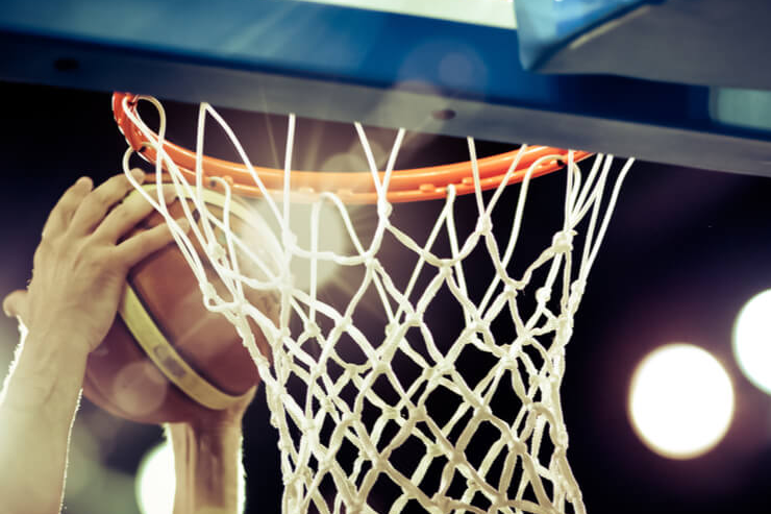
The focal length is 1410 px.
> Which would be longer on a tape measure, the basketball located at (172, 341) or the orange rim located at (348, 179)? Reply in plain English.
By real-world size, the winner out of the basketball located at (172, 341) and the orange rim located at (348, 179) is the orange rim.
> Depth reading at the basketball located at (172, 341)? Reply in plain English.
The estimated depth of the basketball located at (172, 341) from the camera is 1.47 m.
